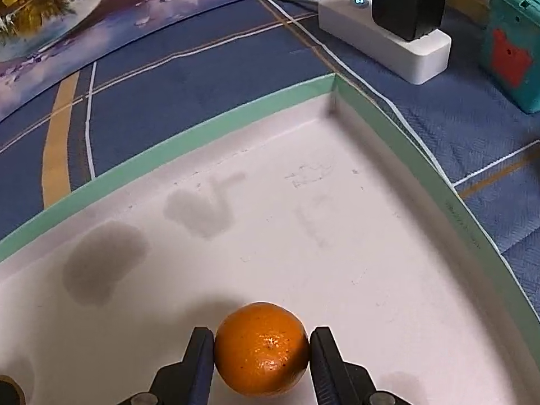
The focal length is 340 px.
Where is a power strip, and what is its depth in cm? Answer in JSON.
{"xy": [345, 11], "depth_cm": 22.4}
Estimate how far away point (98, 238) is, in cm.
19.6
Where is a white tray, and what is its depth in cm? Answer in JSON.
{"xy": [301, 201], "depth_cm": 18.3}
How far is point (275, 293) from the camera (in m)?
0.164
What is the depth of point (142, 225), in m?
0.194
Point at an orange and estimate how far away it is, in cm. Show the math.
Location: (261, 353)
Edge pixels: (261, 302), (261, 395)
Span in pixels = 395 - 302 = 93 px
Real span: about 3.3 cm
Depth = focal length * real span / span in pixels = 340 * 3.3 / 93 = 12.1 cm
